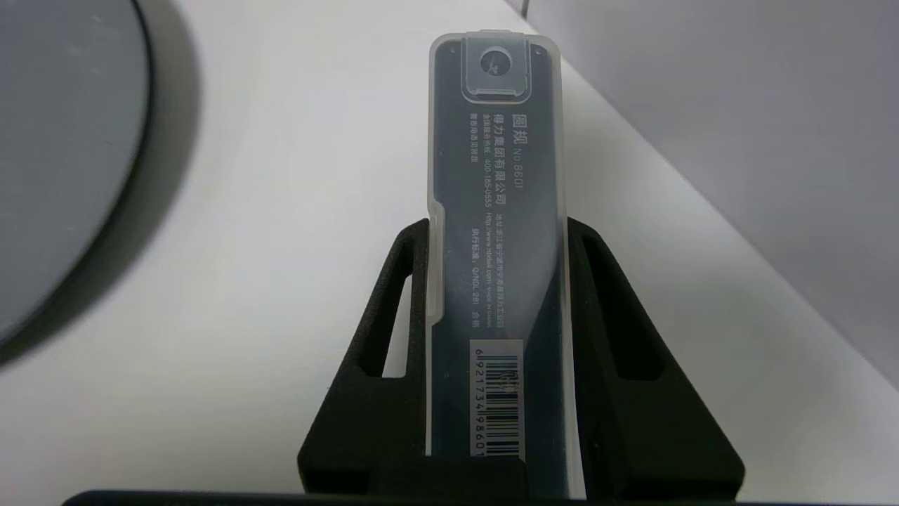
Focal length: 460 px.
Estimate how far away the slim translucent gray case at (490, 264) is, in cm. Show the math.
Actual size: about 3.7 cm
Edges: (429, 268), (567, 261)
Size in pixels = sqrt((567 - 429)^2 + (268 - 261)^2) = 138 px
Depth = focal length * actual size / size in pixels = 460 * 3.7 / 138 = 12.3 cm
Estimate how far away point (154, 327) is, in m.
0.17
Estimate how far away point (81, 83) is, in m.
0.20
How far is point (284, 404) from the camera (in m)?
0.17
